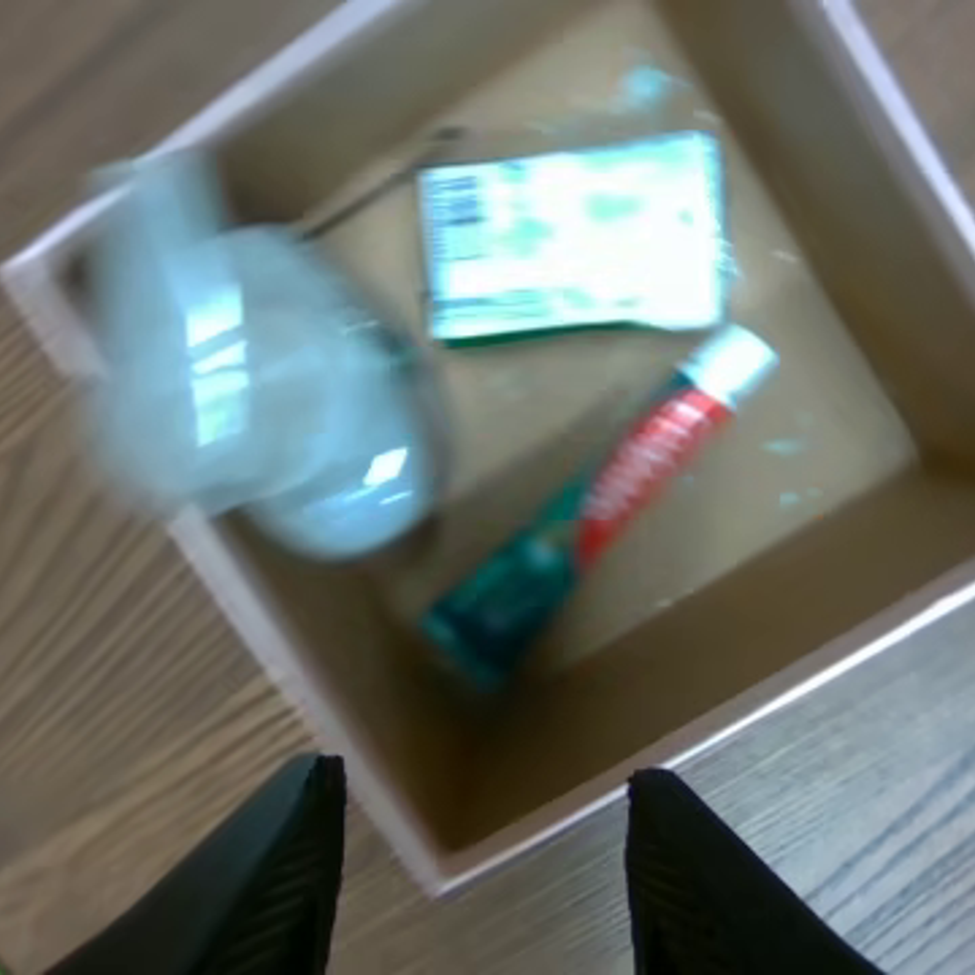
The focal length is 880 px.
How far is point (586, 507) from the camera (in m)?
0.29
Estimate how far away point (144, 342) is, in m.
0.14
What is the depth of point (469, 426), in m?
0.30
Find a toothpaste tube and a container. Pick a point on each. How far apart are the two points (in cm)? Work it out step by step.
Toothpaste tube: pixel (486, 621), depth: about 29.9 cm
Container: pixel (905, 472), depth: about 29.1 cm
Offset in the image plane: about 14.8 cm
Depth offset = 29.9 - 29.1 = 0.8 cm
Distance = sqrt(offset in the image plane^2 + depth offset^2) = sqrt(14.8^2 + 0.8^2) = 14.8 cm
